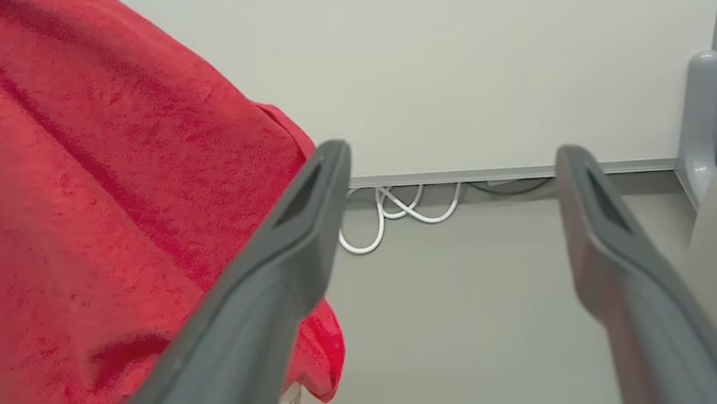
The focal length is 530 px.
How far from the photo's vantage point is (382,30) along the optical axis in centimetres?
63.0

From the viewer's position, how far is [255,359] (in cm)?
7.5

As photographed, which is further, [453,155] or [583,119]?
[453,155]

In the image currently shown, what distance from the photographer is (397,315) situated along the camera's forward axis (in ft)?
2.252

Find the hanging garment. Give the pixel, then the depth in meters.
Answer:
(35,179), 0.215 meters

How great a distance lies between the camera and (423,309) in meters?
0.683

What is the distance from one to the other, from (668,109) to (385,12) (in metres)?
0.385

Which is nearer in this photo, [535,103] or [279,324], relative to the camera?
[279,324]

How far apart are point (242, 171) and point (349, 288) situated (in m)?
0.522

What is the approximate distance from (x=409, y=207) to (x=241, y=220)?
59.2cm

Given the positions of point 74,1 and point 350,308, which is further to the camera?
point 350,308

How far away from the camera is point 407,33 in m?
0.625

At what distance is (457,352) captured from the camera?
0.625 m

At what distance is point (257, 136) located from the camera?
23.1 cm

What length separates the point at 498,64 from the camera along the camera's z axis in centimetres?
62.4

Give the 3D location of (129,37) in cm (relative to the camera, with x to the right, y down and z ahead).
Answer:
(-8.4, -6.1, 20.4)

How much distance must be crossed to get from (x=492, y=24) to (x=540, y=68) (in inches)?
3.37

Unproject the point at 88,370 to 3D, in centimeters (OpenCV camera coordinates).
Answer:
(-11.1, 6.9, 24.9)
